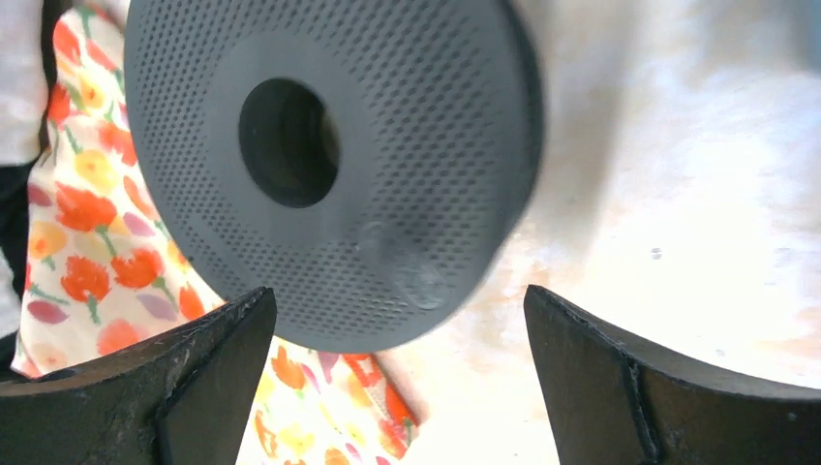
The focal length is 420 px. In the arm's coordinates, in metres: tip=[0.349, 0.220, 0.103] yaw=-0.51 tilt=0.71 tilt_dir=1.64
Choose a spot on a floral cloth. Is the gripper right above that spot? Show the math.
Floral cloth: at (115, 288)
Going straight down, the gripper lands at: (423, 272)
Gap right in the image ≈ -0.264 m
Gap up in the image ≈ -0.070 m
Image right, in the arm's axes = (cos(yaw), sin(yaw)) = (cos(-0.51), sin(-0.51)) = (0.873, -0.488)
Image up, in the arm's axes = (-sin(yaw), cos(yaw)) = (0.488, 0.873)
Move = gap right × image right + gap up × image up = -0.264 × (0.873, -0.488) + (-0.070) × (0.488, 0.873) = (-0.265, 0.068) m
Target = tip + move = (0.349, 0.220) + (-0.265, 0.068) = (0.084, 0.288) m
Length of the move = √((-0.265)² + 0.068²) = 0.274 m
Lined up (within 0.02 m)? 0.274 ≥ 0.02, so no
